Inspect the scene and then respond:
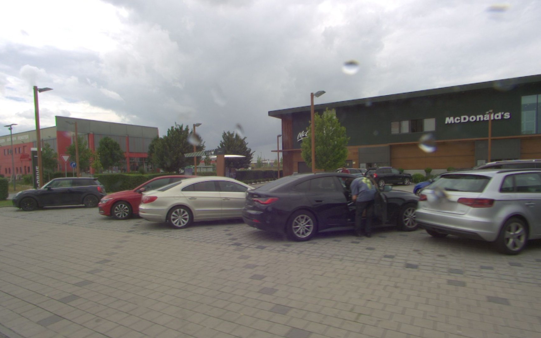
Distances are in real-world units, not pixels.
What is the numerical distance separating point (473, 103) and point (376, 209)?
33694 mm

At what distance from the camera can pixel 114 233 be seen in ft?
25.8

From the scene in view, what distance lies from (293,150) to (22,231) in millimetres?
35135

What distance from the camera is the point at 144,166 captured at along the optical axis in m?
73.0

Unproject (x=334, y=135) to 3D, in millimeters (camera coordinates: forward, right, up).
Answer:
(20269, 4116, 2093)

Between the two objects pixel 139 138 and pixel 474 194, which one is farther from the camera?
pixel 139 138

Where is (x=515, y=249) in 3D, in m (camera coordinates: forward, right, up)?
(5.38, 4.16, -1.33)

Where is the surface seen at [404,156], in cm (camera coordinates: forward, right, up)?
(3663, 1556, 132)

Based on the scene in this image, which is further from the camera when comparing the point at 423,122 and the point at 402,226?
the point at 423,122

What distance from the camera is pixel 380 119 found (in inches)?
1492

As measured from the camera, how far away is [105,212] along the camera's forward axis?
1029 centimetres

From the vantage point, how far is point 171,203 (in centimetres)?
840

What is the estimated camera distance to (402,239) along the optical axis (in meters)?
6.79

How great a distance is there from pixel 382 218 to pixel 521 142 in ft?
110

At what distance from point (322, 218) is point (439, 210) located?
2.28 meters

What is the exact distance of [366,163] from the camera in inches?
1482

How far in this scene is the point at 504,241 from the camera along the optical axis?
17.3 feet

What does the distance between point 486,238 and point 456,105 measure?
1334 inches

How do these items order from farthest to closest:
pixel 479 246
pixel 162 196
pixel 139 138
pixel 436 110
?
pixel 139 138
pixel 436 110
pixel 162 196
pixel 479 246

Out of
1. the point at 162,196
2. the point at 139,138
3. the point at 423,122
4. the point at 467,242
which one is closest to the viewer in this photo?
the point at 467,242

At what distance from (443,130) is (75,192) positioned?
35131 mm

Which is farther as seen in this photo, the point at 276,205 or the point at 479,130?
the point at 479,130

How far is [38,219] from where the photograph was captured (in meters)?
10.6
